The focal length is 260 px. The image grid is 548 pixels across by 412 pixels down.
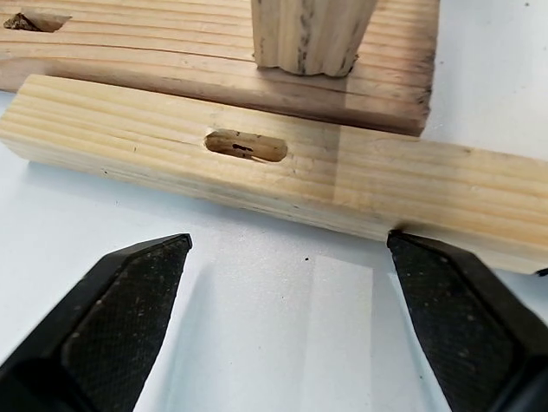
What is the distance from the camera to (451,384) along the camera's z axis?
0.060 metres

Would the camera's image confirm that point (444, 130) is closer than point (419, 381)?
No

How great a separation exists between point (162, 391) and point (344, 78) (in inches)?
5.14

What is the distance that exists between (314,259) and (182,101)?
82 mm

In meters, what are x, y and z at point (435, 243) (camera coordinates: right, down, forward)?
(0.045, 0.010, 0.072)

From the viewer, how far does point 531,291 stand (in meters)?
0.091

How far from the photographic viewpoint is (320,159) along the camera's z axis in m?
0.092

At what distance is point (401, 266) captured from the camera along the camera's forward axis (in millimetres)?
80

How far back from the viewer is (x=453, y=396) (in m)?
0.059

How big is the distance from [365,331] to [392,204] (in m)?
0.047

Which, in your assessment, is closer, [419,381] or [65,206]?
[419,381]

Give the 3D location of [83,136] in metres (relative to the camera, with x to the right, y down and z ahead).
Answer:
(-0.074, -0.027, 0.105)

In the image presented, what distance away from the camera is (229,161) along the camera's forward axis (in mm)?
95

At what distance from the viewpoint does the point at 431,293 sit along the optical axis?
68 millimetres

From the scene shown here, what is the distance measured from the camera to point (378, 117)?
9.4 cm

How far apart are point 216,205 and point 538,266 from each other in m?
0.121

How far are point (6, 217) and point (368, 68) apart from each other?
168 millimetres

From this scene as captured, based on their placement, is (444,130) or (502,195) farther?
(444,130)

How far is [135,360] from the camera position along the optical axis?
0.064 metres

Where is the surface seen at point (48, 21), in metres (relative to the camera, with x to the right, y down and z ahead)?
(-0.112, -0.092, 0.136)

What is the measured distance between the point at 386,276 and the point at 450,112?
8.8 centimetres
